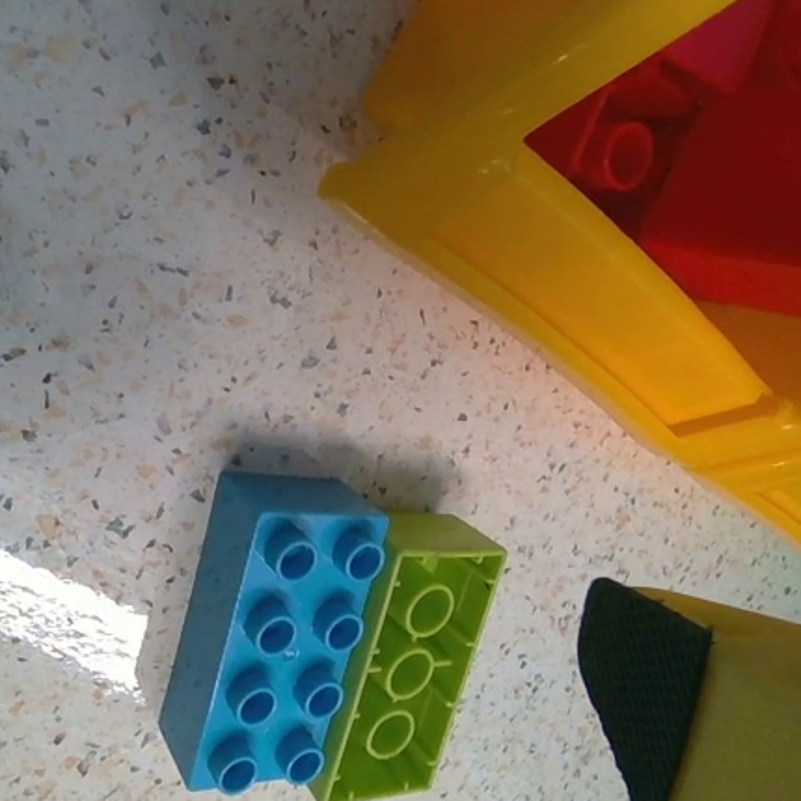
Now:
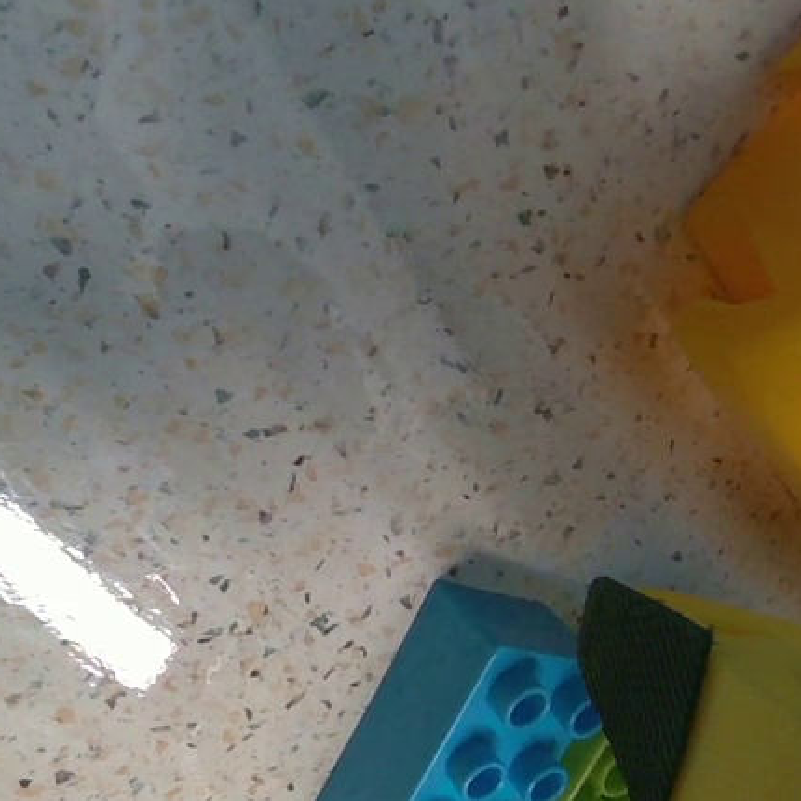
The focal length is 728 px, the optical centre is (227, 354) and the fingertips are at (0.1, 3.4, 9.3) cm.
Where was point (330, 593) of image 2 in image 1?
[117, 497]
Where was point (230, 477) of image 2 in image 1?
out of view
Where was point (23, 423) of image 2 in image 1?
out of view
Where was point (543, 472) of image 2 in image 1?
[298, 356]
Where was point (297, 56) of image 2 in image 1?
out of view
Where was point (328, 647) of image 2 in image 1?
[132, 548]
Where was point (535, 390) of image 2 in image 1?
[265, 281]
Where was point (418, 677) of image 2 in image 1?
[229, 565]
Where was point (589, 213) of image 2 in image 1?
[267, 114]
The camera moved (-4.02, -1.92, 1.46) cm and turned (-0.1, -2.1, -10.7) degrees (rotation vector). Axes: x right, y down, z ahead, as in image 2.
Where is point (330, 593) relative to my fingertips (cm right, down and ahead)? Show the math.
Match in image 1: (117, 497)
Lens distortion: small
With the camera's turn undone = (117, 497) rotated by (0.1, 2.1, 10.7) degrees = (120, 475)
Disparity in x = 120 − 330 = -210 px
Pixels from centre = 120 − 227 = -107 px
Depth = (focal length × move right − pixels from centre × move ahead) ÷ disparity = (728 × (-4.02) − (-107) × 1.46) ÷ (-210) = (-2926.56 − (-156.22)) ÷ (-210) = -2770.34 ÷ (-210) = 13.2 cm
Right of the camera = (x − centre x) × depth ÷ focal length = (330 − 227) × 13.2 ÷ 728 = 1.9 cm
Down from the camera = (y − centre y) × depth ÷ focal length = (593 − 354) × 13.2 ÷ 728 = 4.3 cm
From the fingertips = (right, down, depth) − fingertips = (1.9, 4.3, 13.2) − (0.1, 3.4, 9.3) = (1.8, 0.9, 3.9) cm
Between the fingers? no
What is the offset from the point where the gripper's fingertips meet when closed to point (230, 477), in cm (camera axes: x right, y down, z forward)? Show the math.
Match in image 1: out of view, so can't triangulate
Depth ≈ 11.6 cm
Right of the camera = (x − centre x) × depth ÷ focal length = (230 − 227) × 11.6 ÷ 728 = 0.0 cm
Down from the camera = (y − centre y) × depth ÷ focal length = (477 − 354) × 11.6 ÷ 728 = 2.0 cm
From the fingertips = (right, down, depth) − fingertips = (0.0, 2.0, 11.6) − (0.1, 3.4, 9.3) = (-0.1, -1.4, 2.3) cm
Between the fingers? no
